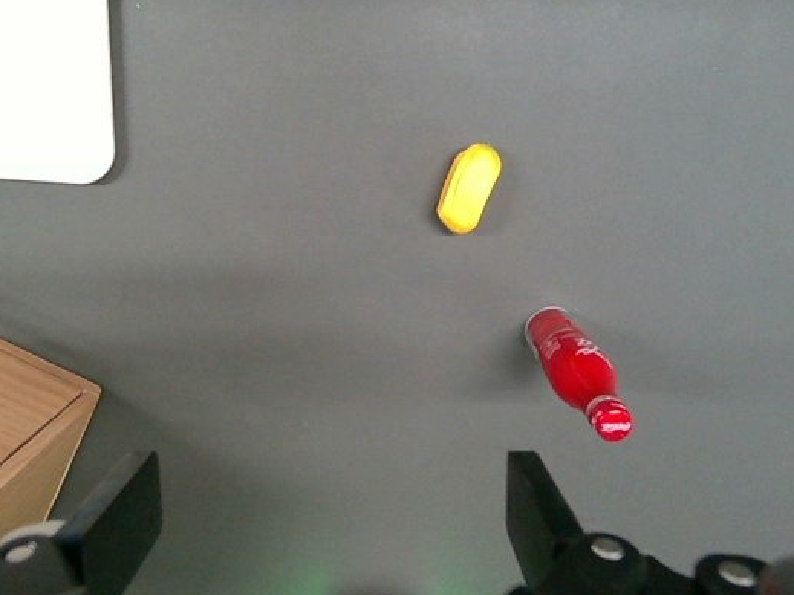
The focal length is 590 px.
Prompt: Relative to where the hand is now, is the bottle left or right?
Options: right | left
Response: right

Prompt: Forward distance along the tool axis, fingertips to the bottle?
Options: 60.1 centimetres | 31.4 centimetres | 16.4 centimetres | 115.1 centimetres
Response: 31.4 centimetres

